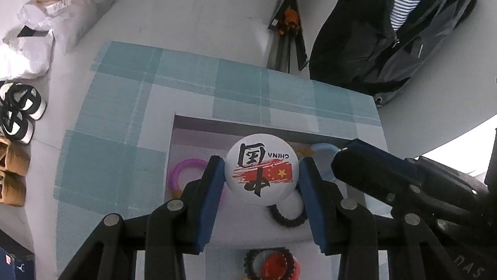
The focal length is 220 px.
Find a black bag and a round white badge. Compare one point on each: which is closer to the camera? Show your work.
Black bag: pixel (380, 31), depth ≈ 33.1 cm
Round white badge: pixel (261, 165), depth ≈ 11.8 cm
Comparison: 11.8 < 33.1
Closer: round white badge
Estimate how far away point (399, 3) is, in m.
0.278
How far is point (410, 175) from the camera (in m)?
0.094
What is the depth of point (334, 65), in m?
0.449
